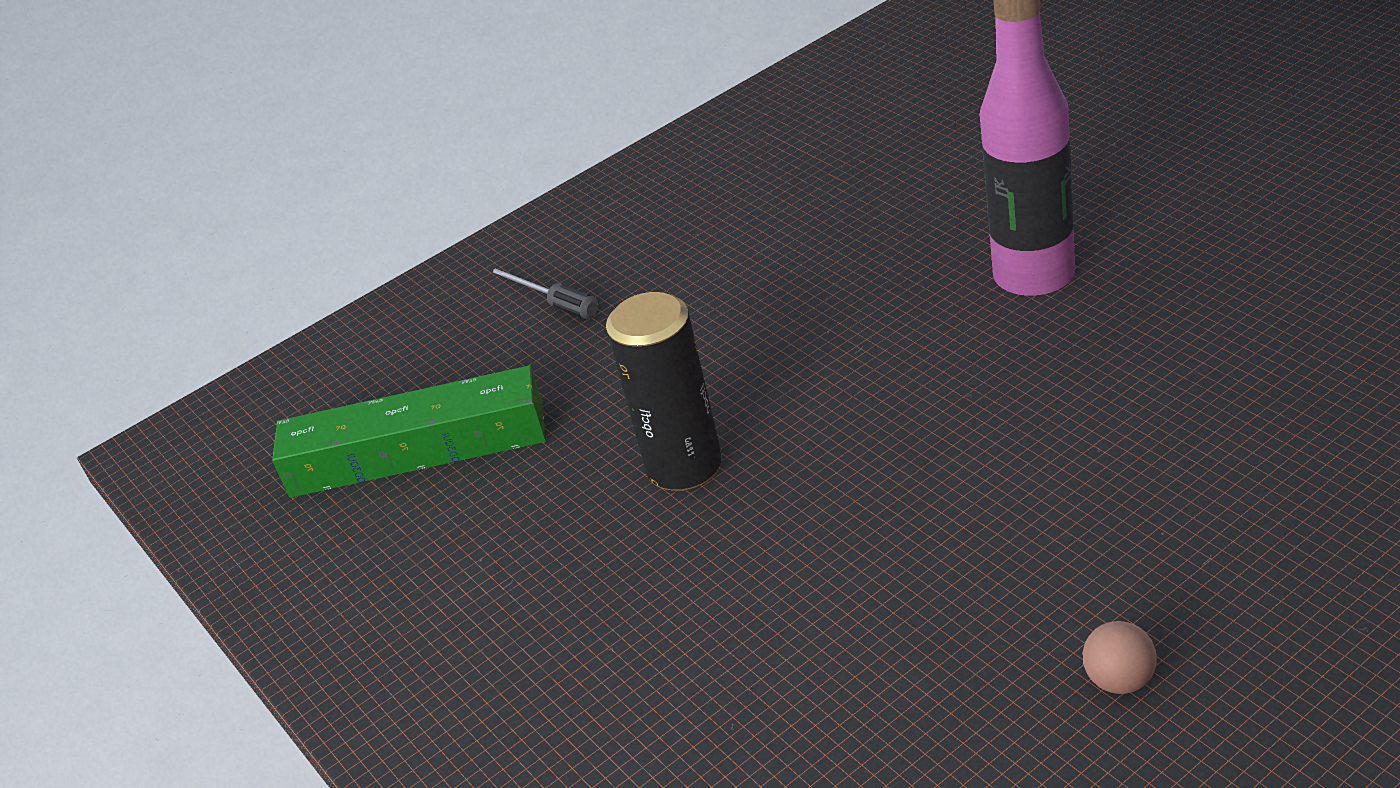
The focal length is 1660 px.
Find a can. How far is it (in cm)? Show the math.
Pixel: (665, 390)
Edge pixels: (627, 401), (704, 380)
Size in pixels = sqrt((704 - 627)**2 + (401 - 380)**2) = 80 px
True size ~ 5.1 cm
Distance from the camera = focal length * true size / size in pixels = 1660 * 5.1 / 80 = 105.8 cm
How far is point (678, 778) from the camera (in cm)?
93.3
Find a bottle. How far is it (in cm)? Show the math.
Pixel: (1027, 159)
Edge pixels: (982, 149), (1069, 145)
Size in pixels = sqrt((1069 - 982)**2 + (149 - 145)**2) = 87 px
True size ~ 5.9 cm
Distance from the camera = focal length * true size / size in pixels = 1660 * 5.9 / 87 = 112.6 cm
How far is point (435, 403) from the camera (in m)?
1.173
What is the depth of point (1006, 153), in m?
1.133
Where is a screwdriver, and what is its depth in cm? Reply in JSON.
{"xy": [562, 297], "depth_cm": 127.9}
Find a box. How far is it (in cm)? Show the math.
Pixel: (409, 431)
Edge pixels: (273, 461), (542, 402)
Size in pixels = sqrt((542 - 273)**2 + (461 - 402)**2) = 275 px
True size ~ 19.3 cm
Distance from the camera = focal length * true size / size in pixels = 1660 * 19.3 / 275 = 116.5 cm
